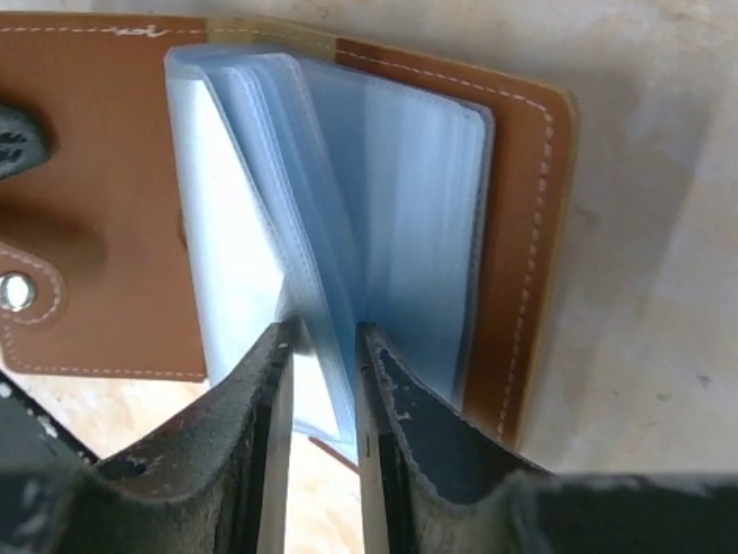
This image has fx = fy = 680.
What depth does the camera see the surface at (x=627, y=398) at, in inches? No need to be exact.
Roughly 6 in from the viewpoint.
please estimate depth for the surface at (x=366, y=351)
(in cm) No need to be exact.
Depth: 13 cm.
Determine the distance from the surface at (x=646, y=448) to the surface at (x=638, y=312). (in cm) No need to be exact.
They're about 3 cm apart.
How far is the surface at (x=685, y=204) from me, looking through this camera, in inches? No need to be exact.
5 in.
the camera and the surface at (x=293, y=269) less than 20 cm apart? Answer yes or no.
Yes
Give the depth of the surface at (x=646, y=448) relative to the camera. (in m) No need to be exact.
Its depth is about 0.14 m.
